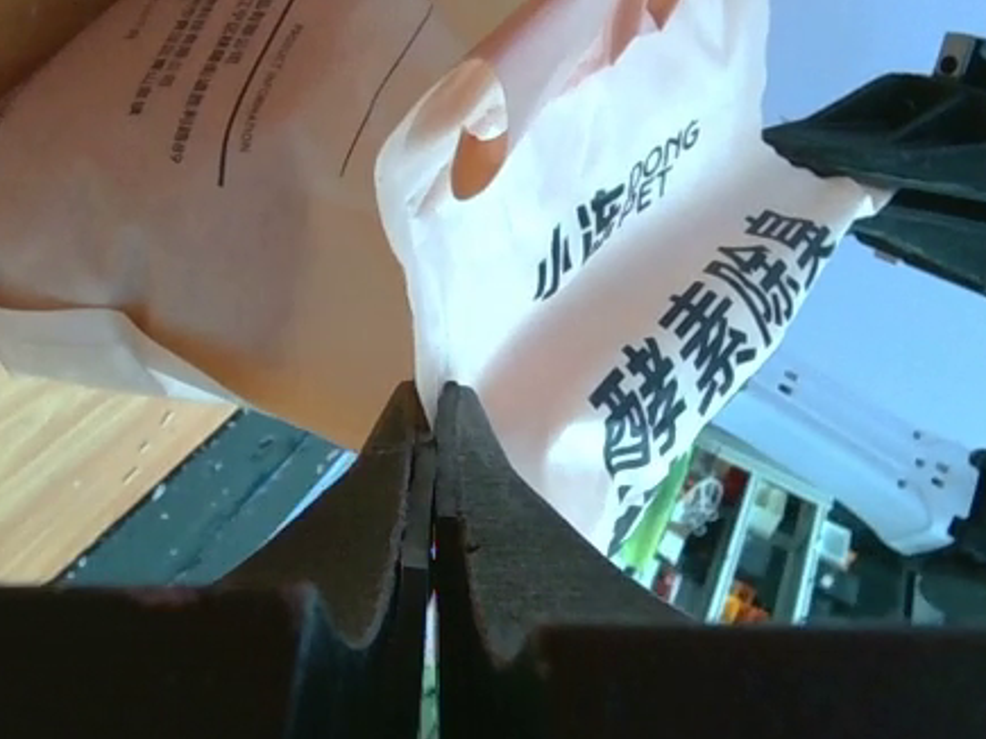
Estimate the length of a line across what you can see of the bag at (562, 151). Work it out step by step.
Real span ≈ 18.7 cm
Opposite edges: (86, 31), (849, 224)
Apparent span = √((849 - 86)² + (224 - 31)²) = 787 px
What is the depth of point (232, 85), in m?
0.206
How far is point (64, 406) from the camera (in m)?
0.304
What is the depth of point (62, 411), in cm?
30.5
